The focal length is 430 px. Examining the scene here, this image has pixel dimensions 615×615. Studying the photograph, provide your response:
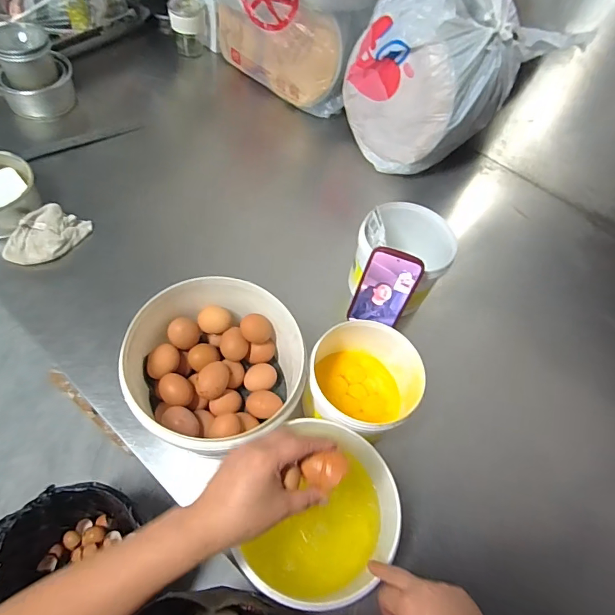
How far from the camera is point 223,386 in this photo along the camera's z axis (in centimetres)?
59.0

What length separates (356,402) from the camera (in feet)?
2.094

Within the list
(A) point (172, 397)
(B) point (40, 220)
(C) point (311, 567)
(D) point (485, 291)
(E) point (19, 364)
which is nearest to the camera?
(C) point (311, 567)

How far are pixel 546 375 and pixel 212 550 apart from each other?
0.686 metres

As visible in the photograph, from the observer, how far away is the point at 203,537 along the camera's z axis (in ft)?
1.048

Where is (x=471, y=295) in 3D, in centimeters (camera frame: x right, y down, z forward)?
(30.1, -2.1, 81.5)

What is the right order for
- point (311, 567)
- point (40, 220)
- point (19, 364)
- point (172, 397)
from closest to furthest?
1. point (311, 567)
2. point (172, 397)
3. point (40, 220)
4. point (19, 364)

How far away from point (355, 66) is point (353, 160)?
0.212 meters

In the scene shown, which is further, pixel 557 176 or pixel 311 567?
pixel 557 176

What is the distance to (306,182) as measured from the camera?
3.855ft

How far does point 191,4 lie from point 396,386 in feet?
3.363

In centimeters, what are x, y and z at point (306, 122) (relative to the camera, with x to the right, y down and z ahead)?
(-0.6, -46.0, 109.5)

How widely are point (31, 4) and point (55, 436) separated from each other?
123.2 centimetres

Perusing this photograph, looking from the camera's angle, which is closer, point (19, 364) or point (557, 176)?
point (557, 176)

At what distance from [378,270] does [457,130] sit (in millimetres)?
409

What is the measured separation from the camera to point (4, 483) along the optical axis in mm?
1252

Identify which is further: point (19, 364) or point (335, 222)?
point (19, 364)

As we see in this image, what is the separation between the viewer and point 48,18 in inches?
42.15

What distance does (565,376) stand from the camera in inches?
31.15

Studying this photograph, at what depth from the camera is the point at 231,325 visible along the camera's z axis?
636mm

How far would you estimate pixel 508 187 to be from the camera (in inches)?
40.95

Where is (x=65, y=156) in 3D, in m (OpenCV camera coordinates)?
(-0.612, -0.378, 1.058)

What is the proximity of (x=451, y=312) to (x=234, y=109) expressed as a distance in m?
0.806
